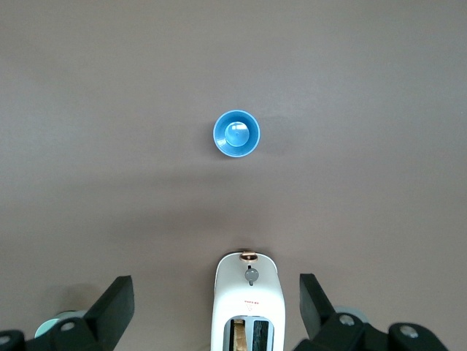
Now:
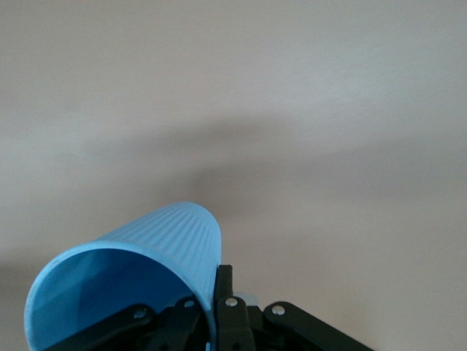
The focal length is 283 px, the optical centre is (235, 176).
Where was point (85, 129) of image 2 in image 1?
[96, 80]
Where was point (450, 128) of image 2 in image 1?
[315, 100]
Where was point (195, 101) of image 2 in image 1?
[171, 70]
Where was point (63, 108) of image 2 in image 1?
[83, 65]
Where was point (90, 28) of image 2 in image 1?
[109, 18]
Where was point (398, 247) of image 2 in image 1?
[287, 172]
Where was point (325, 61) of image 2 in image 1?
[249, 55]
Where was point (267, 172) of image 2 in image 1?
[211, 118]
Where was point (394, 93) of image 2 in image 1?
[285, 77]
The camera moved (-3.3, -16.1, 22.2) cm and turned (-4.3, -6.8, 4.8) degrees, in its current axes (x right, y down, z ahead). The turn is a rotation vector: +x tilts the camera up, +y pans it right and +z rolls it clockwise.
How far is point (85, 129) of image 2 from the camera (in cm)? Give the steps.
Same point in image 1: (96, 80)
Lens distortion: small
Without the rotation = (96, 80) rotated by (4.3, 6.8, -4.8) degrees = (124, 72)
Disparity in y = 72 - 129 = -57 px
Pixels from centre = 72 - 176 = -104 px
Depth = (focal length * move down - pixels from centre * move ahead) / disparity = (283 * (-16.1) - (-104) * 22.2) / (-57) = (-4556.3 - (-2308.8)) / (-57) = -2247.5 / (-57) = 39.4 cm
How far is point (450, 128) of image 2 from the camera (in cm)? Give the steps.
Same point in image 1: (315, 100)
Lens distortion: small
Without the rotation = (315, 100) rotated by (4.3, 6.8, -4.8) degrees = (347, 65)
Disparity in x = 347 - 450 = -103 px
Pixels from centre = 347 - 235 = 112 px
Depth = (focal length * move right - pixels from centre * move ahead) / disparity = (283 * (-3.3) - 112 * 22.2) / (-103) = (-933.9 - 2486.4) / (-103) = -3420.3 / (-103) = 33.2 cm
